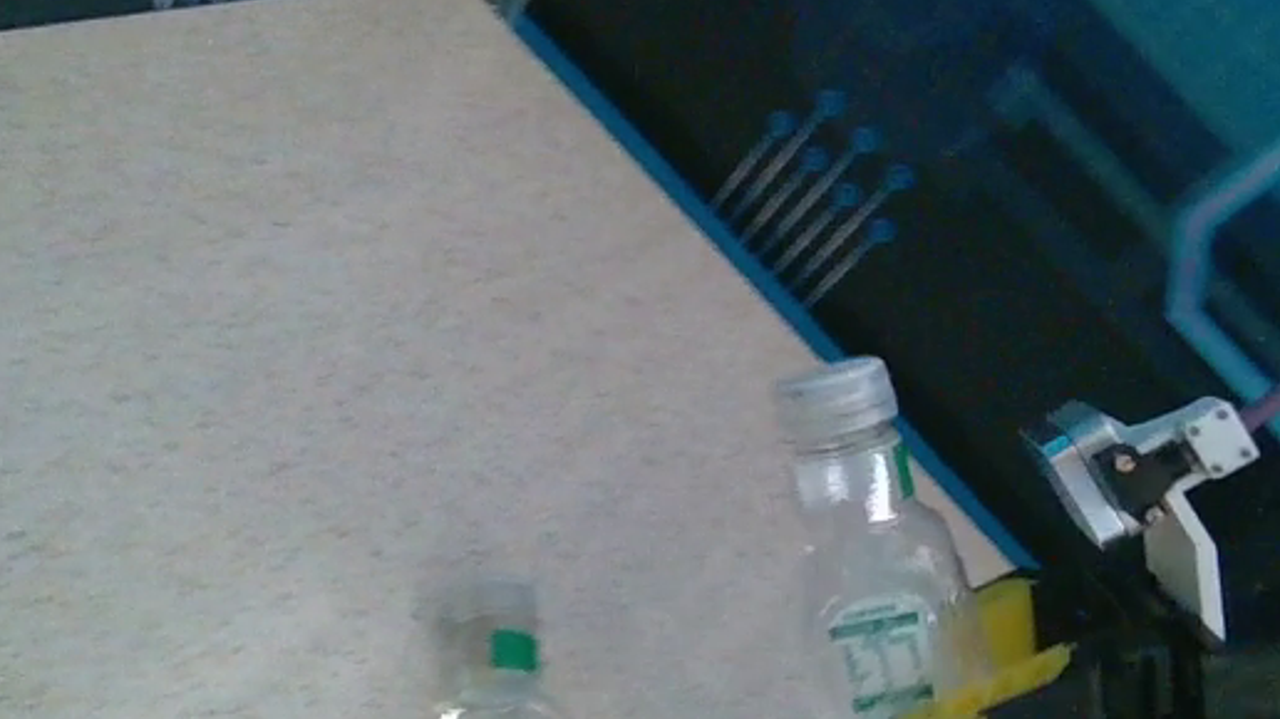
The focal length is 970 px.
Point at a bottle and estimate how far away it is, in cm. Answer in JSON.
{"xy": [889, 603], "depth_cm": 31.0}
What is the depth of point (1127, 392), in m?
0.679
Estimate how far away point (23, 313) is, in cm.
43.2
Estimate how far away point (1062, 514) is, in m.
0.746
